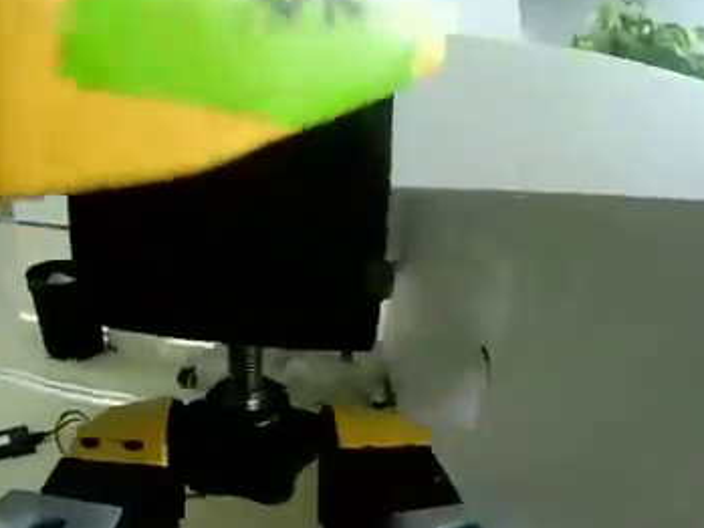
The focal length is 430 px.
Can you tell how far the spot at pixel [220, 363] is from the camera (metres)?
1.314 m.
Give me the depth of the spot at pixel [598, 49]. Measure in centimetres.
70.5 cm.
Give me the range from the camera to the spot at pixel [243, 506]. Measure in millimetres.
781 mm.
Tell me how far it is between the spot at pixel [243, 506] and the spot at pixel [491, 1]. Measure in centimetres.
333.5 cm.
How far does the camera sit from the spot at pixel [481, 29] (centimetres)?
270.9 cm.
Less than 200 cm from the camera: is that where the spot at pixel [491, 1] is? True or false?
False.
